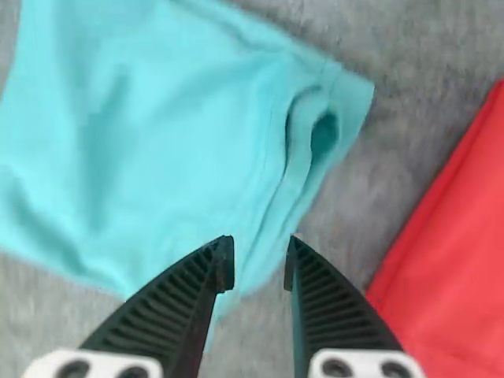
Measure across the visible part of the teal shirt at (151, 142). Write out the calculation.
True size ≈ 17.9 cm
Edges: (5, 85), (309, 205)
Apparent size = √((309 − 5)² + (205 − 85)²) = 327 px
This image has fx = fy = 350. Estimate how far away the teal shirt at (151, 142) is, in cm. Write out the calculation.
Distance from the camera = focal length × true size / apparent size = 350 × 17.9 / 327 = 19.2 cm
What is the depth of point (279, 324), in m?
0.230
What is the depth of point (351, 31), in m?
0.187
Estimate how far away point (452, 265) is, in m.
0.194
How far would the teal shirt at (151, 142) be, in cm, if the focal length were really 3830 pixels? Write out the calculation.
Distance from the camera = focal length × true size / apparent size = 3830 × 17.9 / 327 = 209.7 cm
